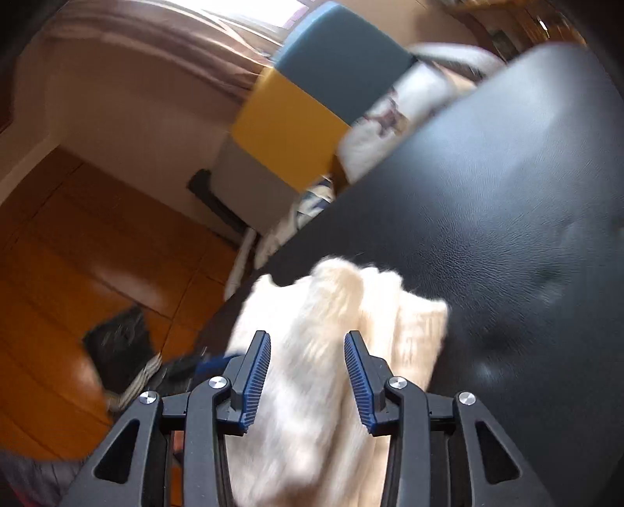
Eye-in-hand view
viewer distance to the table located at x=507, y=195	143 millimetres.
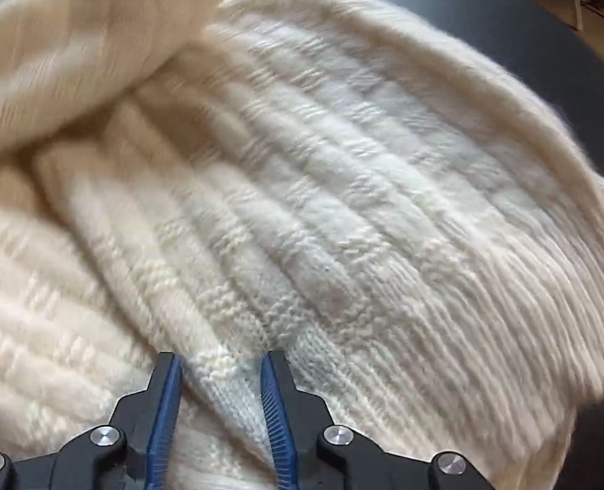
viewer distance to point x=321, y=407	90 millimetres.
